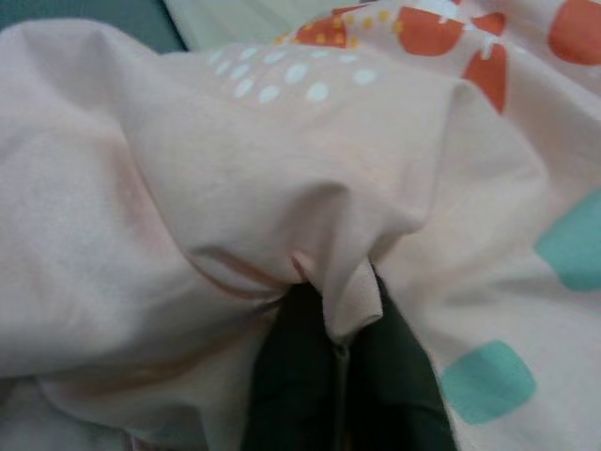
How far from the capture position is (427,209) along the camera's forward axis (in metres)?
0.086

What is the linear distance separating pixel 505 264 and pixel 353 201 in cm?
5.2

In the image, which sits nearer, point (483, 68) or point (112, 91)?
point (112, 91)

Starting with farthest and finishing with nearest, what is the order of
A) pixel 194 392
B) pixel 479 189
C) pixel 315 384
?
pixel 479 189 → pixel 194 392 → pixel 315 384

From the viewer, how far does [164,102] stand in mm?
77

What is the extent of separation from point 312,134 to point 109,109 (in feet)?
0.165

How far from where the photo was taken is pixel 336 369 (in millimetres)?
67

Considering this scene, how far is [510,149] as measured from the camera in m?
0.108

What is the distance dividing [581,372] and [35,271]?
11.3cm

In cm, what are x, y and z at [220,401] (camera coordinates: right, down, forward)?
(-1.8, 3.7, 8.0)

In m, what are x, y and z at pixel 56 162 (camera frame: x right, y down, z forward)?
(-0.051, -0.013, 0.078)

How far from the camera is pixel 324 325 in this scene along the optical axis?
2.70 inches

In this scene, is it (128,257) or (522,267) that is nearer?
(128,257)

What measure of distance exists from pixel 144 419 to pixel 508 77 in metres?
0.135

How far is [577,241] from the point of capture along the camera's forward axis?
0.093 metres

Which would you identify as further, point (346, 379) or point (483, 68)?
point (483, 68)

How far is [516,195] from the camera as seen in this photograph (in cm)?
10.4

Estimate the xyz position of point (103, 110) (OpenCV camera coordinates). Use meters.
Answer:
(-0.049, -0.028, 0.093)

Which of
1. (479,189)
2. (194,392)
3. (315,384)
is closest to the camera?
(315,384)

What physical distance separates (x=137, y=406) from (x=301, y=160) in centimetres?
6.4

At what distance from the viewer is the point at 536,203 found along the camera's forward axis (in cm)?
10.3

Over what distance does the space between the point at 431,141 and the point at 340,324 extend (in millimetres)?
46

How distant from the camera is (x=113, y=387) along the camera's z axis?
0.267 ft
